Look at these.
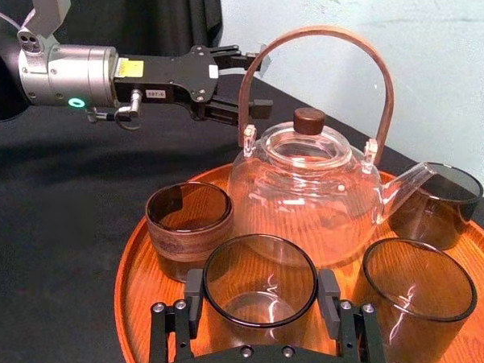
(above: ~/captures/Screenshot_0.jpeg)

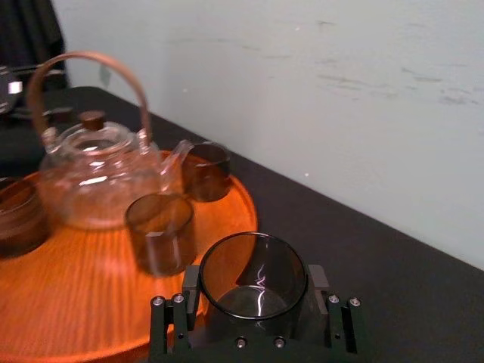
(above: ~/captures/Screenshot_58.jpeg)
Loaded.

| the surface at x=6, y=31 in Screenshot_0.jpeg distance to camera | 0.29 metres |
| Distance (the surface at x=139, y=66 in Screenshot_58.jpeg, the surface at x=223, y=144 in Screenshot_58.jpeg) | 0.31 metres |
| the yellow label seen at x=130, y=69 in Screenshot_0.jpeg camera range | 0.32 metres |
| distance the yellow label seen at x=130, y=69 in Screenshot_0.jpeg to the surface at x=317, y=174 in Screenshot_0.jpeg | 0.21 metres |
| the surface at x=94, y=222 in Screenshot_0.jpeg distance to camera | 0.34 metres |
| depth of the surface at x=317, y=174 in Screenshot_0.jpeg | 0.25 metres |
